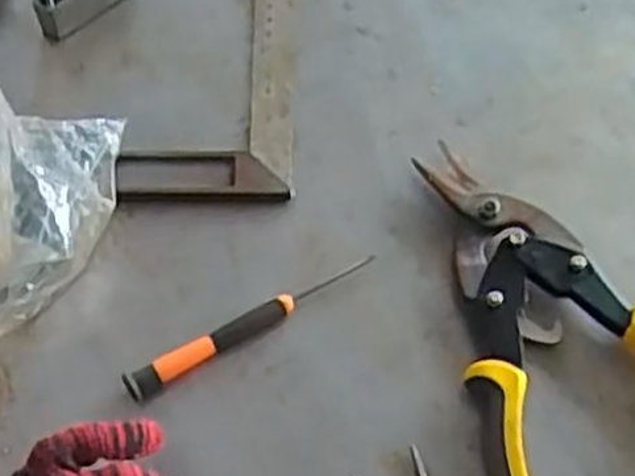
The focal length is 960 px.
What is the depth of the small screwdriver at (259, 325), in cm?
49.5
